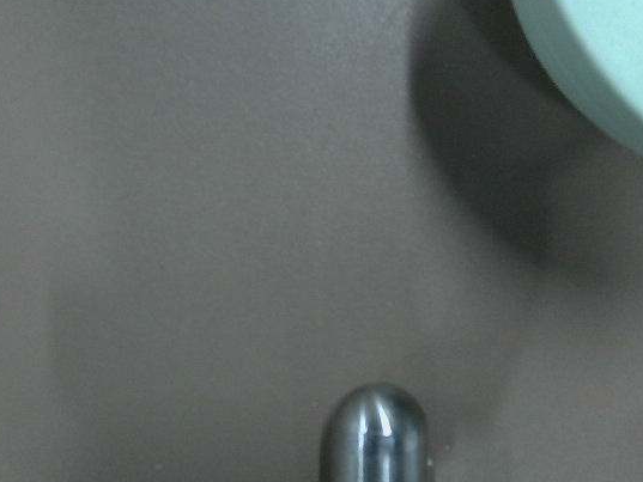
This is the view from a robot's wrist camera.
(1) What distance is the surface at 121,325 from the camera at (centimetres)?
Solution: Around 15.5 centimetres.
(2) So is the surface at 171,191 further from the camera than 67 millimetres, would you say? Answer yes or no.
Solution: yes
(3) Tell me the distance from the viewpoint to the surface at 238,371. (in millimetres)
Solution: Estimated at 157 millimetres.
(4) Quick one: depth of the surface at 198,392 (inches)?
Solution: 6.2 inches.
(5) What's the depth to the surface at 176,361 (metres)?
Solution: I'd say 0.156 metres.
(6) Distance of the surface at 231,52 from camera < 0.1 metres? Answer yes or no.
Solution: no
